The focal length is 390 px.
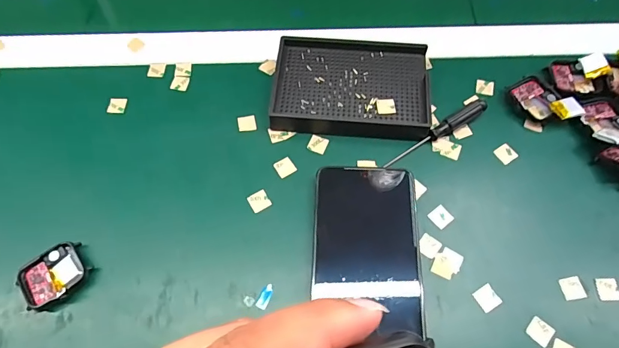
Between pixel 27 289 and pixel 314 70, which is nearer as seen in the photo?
pixel 27 289

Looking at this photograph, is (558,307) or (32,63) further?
(32,63)

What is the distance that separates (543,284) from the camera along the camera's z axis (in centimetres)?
28.9

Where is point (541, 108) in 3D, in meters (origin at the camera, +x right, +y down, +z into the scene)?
(0.206, -0.059, 0.347)

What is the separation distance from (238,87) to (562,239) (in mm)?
302

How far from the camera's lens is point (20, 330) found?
278 millimetres

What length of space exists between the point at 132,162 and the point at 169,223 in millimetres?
71

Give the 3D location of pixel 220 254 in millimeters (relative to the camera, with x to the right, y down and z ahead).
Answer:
(-68, 62, 301)

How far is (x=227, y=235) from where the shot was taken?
0.307 metres

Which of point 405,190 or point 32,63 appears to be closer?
point 405,190

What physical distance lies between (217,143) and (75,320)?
170 mm

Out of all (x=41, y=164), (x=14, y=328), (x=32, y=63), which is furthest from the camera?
(x=32, y=63)

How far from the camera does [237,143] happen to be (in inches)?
13.50

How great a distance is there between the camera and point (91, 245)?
306 millimetres

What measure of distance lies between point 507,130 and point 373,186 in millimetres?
136

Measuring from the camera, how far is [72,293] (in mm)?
287

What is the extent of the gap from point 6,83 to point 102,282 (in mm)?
234

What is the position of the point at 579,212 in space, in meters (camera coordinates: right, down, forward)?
(0.216, 0.031, 0.312)

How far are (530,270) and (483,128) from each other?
12.3cm

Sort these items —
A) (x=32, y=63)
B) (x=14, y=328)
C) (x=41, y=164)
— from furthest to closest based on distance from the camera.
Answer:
1. (x=32, y=63)
2. (x=41, y=164)
3. (x=14, y=328)

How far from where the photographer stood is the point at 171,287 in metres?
0.290

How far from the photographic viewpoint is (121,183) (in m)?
0.332

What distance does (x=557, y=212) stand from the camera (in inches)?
12.40
